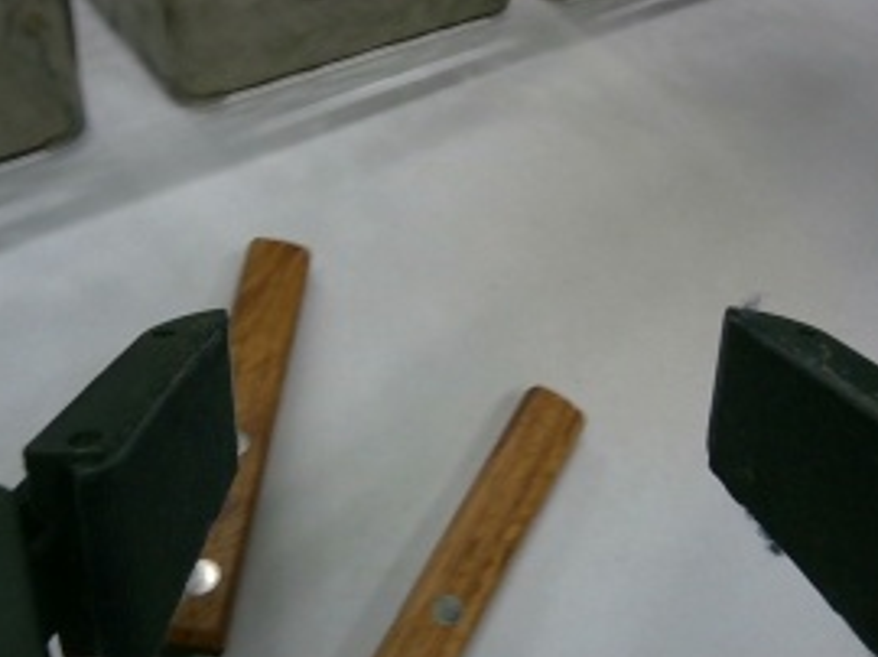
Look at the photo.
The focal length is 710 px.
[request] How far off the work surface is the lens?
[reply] 5.9 inches
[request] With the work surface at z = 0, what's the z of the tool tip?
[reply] 2.4 inches
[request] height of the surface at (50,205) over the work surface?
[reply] 0.0 inches
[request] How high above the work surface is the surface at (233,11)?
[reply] 1.3 inches
